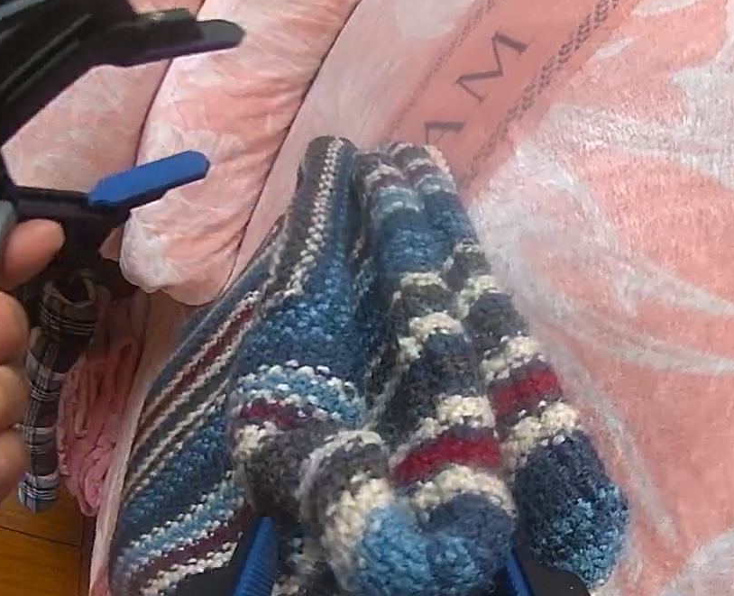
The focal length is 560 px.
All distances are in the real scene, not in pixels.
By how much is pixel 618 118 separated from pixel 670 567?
0.483 feet

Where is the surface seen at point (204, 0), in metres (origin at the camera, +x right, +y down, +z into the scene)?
(-0.178, -0.336, 0.535)

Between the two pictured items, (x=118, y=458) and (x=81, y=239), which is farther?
(x=118, y=458)

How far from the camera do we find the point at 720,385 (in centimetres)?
11.4

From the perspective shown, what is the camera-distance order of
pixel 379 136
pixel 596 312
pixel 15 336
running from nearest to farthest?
pixel 15 336 → pixel 596 312 → pixel 379 136

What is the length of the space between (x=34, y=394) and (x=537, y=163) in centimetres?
98.1

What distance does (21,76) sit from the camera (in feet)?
0.459

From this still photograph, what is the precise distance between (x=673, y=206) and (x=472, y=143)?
126 millimetres

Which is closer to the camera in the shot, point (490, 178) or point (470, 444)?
point (470, 444)

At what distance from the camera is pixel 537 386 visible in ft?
0.418

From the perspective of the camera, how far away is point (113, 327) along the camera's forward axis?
3.253 ft

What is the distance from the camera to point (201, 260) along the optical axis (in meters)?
0.565

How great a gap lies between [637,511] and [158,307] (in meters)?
0.962

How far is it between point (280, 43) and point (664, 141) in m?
0.466

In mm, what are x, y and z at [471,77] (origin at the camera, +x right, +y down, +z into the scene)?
(55, -121, 281)

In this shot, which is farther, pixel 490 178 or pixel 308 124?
pixel 308 124

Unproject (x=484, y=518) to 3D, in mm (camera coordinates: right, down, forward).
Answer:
(22, 41, 96)

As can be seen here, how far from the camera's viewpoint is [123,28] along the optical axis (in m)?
0.158

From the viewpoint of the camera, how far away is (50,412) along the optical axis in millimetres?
928

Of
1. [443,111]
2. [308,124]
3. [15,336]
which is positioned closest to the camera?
[15,336]

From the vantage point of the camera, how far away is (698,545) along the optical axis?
0.102 m

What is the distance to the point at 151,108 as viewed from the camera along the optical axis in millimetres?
550

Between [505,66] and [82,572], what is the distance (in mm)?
2280
